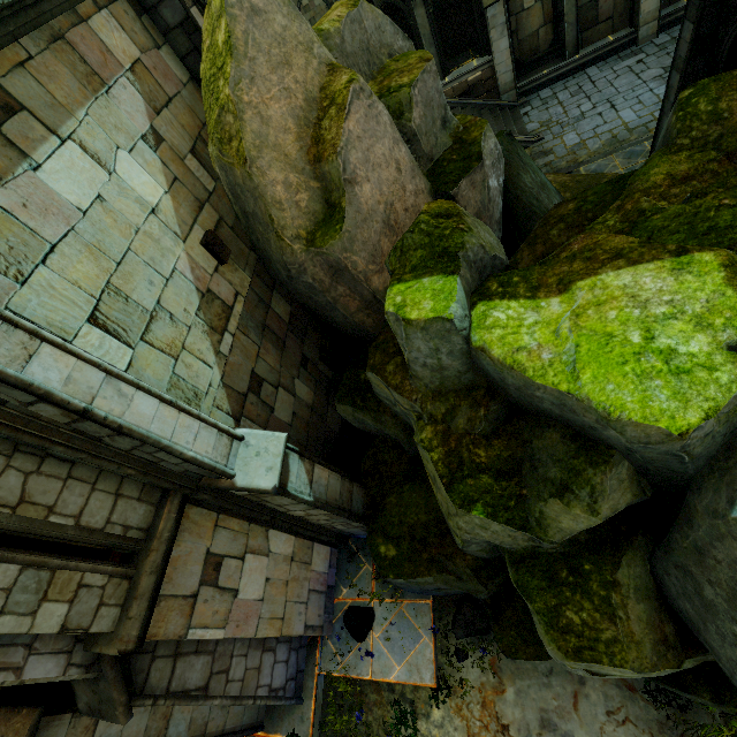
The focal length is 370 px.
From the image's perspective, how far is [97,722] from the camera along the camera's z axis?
15.8 ft

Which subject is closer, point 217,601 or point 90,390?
point 90,390

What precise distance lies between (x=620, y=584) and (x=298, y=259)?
570 centimetres

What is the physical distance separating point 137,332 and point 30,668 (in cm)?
363

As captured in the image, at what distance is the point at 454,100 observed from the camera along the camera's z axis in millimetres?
18812

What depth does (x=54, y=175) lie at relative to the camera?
14.2 feet

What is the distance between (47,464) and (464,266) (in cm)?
501

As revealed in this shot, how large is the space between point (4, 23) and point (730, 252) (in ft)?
25.8

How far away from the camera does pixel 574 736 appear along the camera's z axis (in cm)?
509

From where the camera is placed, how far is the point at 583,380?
3371mm

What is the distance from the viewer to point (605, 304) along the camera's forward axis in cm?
365

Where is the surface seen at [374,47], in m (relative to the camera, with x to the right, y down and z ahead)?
(0.11, -5.69, 6.54)

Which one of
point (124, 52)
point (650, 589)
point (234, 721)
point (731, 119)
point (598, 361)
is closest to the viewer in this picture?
point (598, 361)

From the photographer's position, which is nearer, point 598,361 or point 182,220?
point 598,361

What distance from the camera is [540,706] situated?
539cm

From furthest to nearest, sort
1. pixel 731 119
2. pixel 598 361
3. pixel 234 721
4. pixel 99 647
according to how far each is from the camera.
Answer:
pixel 234 721 > pixel 731 119 > pixel 99 647 > pixel 598 361

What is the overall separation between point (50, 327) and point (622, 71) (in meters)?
23.4

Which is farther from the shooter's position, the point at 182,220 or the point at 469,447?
the point at 182,220

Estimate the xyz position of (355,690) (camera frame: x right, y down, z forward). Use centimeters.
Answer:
(-23, 570, 653)

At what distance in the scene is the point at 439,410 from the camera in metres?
4.97

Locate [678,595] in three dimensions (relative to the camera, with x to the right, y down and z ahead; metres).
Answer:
(3.28, 2.40, 3.89)

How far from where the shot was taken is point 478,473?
4672 mm

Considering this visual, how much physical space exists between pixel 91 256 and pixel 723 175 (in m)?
8.09
